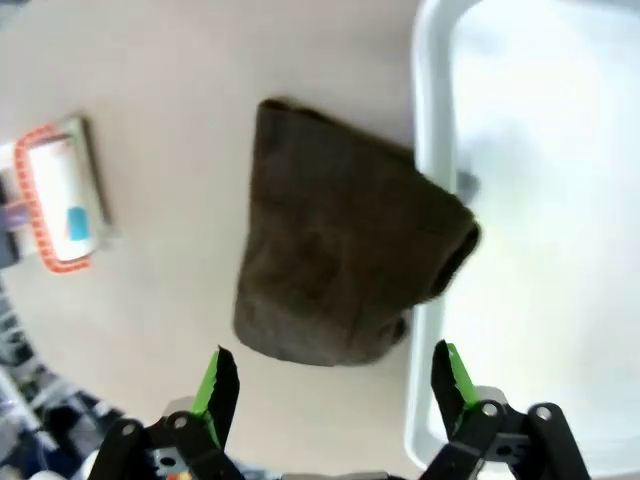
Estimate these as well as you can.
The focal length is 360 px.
d_depth(point column 30, row 93, point column 407, row 253): 11.5cm
point column 370, row 183 to point column 30, row 93 dist: 38.7cm
point column 370, row 183 z distance from camera: 17.8cm
nearest pick (point column 361, row 323, point column 116, row 195): point column 361, row 323
point column 119, row 165 z distance from camera: 27.2cm
distance camera to point column 382, row 415: 28.5cm
distance from point column 119, row 165 to point column 116, row 195: 3.0cm
